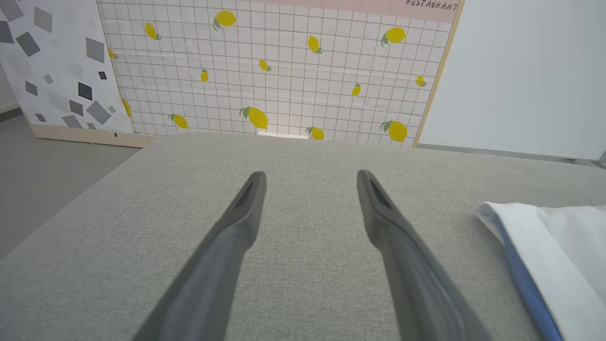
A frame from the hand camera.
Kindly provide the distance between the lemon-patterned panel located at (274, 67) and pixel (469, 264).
Approx. 32.5 inches.
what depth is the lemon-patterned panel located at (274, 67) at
Approx. 33.7 inches.
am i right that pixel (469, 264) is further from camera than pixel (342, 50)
No.
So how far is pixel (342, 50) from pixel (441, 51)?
Approx. 13.8 inches.
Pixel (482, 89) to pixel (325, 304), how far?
Approx. 48.3 inches.
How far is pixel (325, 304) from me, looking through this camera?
Approx. 7.4 inches.
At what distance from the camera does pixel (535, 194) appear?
Approx. 13.3 inches.
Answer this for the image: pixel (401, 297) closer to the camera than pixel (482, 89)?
Yes.
